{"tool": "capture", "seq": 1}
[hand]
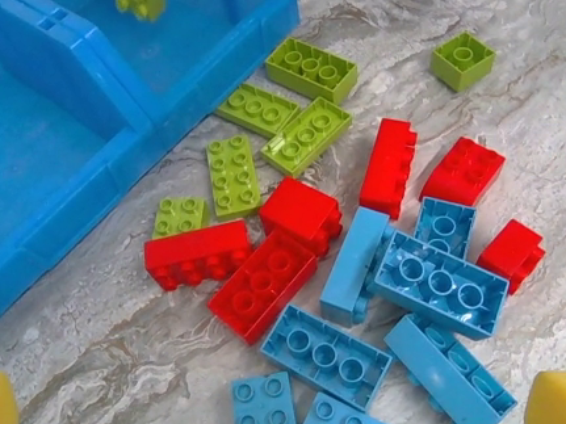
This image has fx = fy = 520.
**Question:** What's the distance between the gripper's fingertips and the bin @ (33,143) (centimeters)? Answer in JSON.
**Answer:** {"value_cm": 38.6}

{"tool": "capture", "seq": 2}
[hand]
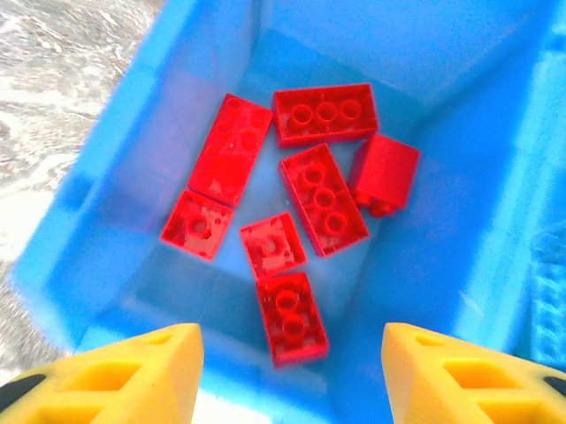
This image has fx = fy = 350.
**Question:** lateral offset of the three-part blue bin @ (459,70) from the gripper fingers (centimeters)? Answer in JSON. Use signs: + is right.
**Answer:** {"right_cm": 10.1}

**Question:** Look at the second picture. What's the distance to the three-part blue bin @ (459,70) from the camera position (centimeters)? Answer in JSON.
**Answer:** {"value_cm": 20.7}

